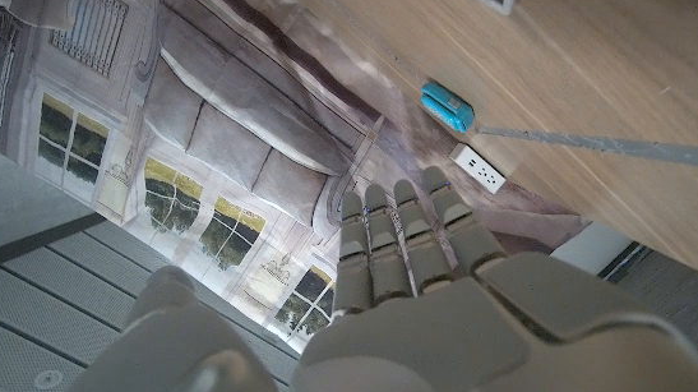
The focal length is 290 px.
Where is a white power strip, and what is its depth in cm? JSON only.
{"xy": [465, 156], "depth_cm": 71.5}
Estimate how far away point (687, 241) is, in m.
0.268
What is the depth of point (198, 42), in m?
0.680
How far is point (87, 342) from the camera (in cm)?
127.8
